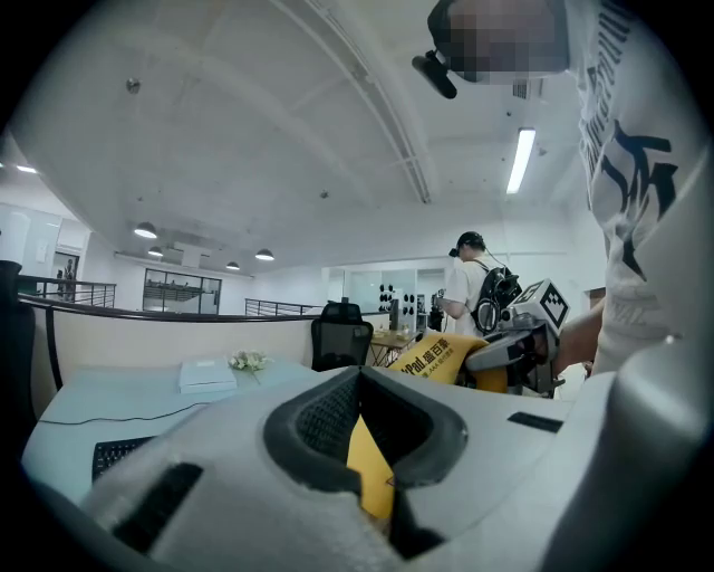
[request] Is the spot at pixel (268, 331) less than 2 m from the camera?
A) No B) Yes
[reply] B
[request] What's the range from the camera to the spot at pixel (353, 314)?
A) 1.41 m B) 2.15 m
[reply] A
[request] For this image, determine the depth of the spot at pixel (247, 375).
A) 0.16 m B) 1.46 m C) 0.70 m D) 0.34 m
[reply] C
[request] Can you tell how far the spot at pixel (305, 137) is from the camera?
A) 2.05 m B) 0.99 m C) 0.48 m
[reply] A
